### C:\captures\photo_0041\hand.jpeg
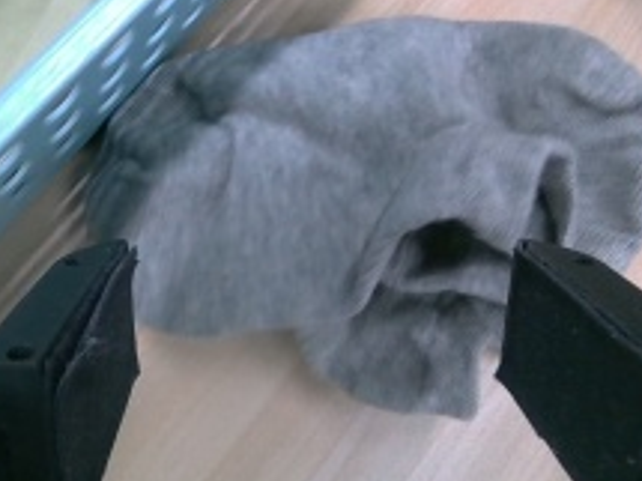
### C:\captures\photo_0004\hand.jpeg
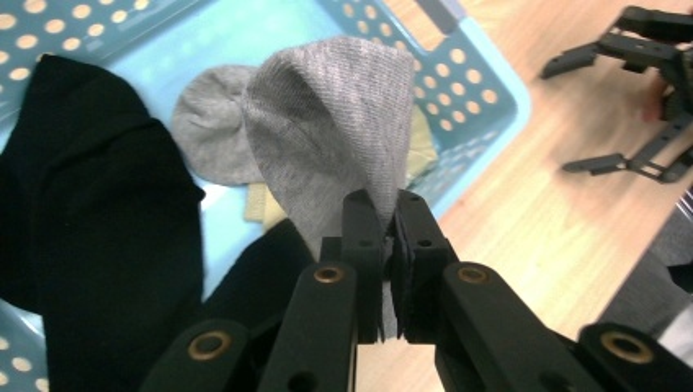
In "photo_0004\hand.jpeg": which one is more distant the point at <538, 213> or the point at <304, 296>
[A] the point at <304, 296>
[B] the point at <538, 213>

[B] the point at <538, 213>

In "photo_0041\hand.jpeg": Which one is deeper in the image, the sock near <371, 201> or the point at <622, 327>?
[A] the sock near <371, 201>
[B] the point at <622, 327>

[A] the sock near <371, 201>

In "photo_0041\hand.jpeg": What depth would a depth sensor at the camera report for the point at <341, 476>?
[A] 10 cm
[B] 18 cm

[B] 18 cm

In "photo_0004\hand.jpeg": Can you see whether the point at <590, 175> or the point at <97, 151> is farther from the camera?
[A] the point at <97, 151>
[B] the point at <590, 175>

[B] the point at <590, 175>

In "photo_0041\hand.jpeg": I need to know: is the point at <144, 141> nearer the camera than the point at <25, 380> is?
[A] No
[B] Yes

[A] No

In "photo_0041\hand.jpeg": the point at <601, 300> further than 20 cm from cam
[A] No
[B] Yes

[A] No

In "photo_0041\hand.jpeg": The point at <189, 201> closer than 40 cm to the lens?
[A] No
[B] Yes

[B] Yes

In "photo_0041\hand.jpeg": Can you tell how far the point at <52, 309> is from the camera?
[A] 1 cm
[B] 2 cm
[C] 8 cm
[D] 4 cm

[C] 8 cm

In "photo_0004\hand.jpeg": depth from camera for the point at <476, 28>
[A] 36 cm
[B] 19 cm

[B] 19 cm

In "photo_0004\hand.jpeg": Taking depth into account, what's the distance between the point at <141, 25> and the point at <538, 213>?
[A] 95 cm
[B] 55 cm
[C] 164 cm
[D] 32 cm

[D] 32 cm

